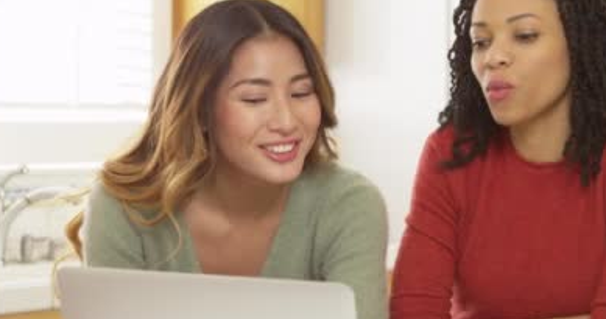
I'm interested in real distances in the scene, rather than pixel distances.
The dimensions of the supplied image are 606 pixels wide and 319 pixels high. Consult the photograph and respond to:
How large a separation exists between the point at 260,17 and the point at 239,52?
3.1 inches

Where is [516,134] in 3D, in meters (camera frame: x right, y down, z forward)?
(0.34, -0.04, 2.08)

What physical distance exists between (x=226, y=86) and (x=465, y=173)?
42cm

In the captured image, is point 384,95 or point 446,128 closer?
point 446,128

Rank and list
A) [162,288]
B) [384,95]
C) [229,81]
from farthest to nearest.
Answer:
[384,95] > [229,81] > [162,288]

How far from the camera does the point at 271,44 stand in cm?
192

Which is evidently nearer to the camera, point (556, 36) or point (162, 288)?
point (162, 288)

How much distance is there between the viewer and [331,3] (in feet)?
13.1

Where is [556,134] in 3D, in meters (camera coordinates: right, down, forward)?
(0.40, -0.04, 2.05)

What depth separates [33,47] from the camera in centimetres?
355

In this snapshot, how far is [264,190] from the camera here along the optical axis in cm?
204

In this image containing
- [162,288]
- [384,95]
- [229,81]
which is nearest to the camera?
[162,288]

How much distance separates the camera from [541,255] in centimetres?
200

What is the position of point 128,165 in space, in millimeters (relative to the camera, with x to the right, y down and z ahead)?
(-261, 9, 1994)

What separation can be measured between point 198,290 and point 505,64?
87 centimetres

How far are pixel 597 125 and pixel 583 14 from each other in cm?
17

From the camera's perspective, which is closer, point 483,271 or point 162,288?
point 162,288

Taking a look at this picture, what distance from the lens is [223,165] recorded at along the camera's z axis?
2.05 m

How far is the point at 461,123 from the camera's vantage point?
213cm

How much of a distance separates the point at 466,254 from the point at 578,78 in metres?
0.32

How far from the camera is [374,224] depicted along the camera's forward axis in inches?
75.8

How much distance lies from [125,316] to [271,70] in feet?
2.22

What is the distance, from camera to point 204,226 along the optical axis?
2.01m
